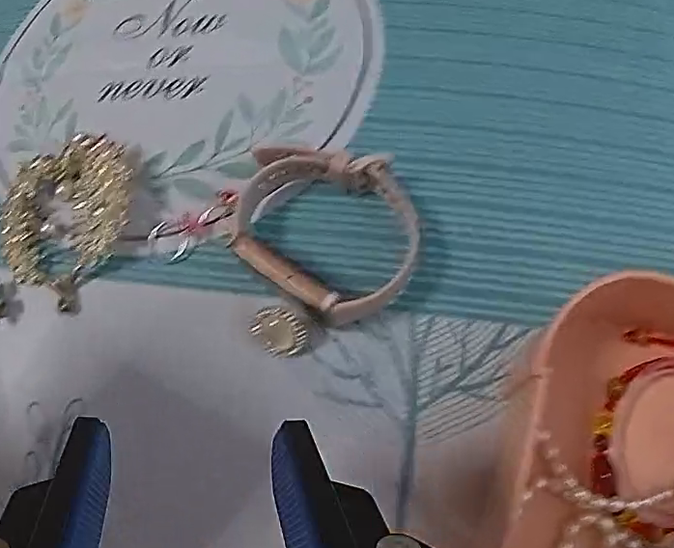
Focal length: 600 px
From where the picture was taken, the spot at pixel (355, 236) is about 8.7 inches away.
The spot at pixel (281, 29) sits 10.2 inches from the camera.
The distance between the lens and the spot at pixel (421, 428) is 7.8 inches.
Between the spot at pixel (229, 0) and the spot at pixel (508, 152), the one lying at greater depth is the spot at pixel (229, 0).
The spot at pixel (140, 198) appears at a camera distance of 9.3 inches.
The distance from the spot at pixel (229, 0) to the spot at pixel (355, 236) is 5.6 inches.
